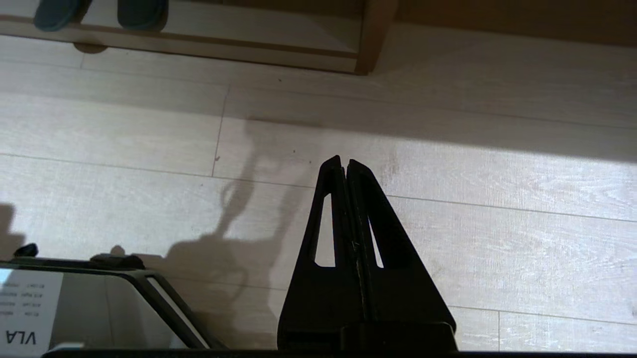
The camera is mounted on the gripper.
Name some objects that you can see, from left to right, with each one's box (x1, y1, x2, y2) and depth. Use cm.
1. white paper sheet: [0, 268, 63, 357], 34.6 cm
2. wooden shelf: [0, 0, 380, 74], 60.1 cm

